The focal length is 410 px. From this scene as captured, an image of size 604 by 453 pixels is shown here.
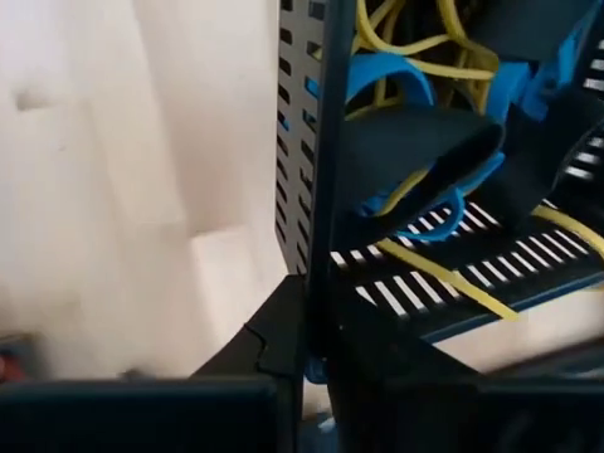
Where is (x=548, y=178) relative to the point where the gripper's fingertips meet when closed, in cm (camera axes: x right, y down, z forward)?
(9.4, -3.7, 5.7)

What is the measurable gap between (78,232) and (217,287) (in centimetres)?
11.1

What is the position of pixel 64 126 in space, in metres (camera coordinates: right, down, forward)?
(-0.168, -0.071, 0.277)

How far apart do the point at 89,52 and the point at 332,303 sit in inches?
10.95

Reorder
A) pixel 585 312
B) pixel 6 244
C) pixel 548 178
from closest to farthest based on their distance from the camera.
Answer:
pixel 548 178
pixel 6 244
pixel 585 312

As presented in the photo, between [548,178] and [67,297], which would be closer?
[548,178]

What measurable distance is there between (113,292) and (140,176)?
0.091 m

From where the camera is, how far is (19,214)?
11.01 inches

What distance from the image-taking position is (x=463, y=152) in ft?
0.462

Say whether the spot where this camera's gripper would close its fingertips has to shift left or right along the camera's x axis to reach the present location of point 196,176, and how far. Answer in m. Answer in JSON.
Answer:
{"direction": "left", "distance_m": 0.083}

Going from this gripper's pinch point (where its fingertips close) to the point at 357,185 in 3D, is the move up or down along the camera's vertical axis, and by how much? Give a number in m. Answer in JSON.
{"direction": "up", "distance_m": 0.031}

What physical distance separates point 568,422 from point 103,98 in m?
0.313

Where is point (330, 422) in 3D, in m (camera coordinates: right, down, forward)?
(0.023, 0.165, 0.347)

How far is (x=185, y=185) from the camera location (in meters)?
0.304

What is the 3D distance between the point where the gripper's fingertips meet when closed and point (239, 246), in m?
0.219

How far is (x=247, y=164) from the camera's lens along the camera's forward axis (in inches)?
12.30

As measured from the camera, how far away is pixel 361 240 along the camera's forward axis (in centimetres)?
13.9

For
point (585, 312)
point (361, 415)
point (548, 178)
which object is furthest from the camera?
point (585, 312)

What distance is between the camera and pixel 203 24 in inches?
11.34

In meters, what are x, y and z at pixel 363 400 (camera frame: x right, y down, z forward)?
(0.010, 0.029, 0.070)

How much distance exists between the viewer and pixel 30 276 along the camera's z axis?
28.9 centimetres

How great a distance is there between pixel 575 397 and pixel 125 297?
31.8 centimetres

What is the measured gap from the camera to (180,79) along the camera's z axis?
0.953 feet

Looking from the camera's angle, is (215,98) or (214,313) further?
(214,313)

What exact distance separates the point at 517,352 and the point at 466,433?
42.2 cm

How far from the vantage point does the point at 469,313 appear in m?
0.141

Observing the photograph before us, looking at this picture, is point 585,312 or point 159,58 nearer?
point 159,58
